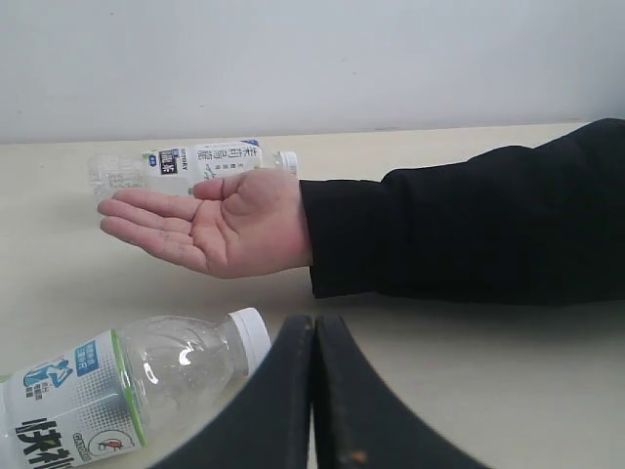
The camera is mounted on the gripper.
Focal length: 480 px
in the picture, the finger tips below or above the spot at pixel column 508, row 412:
above
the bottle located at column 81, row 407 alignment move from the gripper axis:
118 mm to the left, then 105 mm down
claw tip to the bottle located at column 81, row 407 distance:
186 mm
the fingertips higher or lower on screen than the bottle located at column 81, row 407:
higher
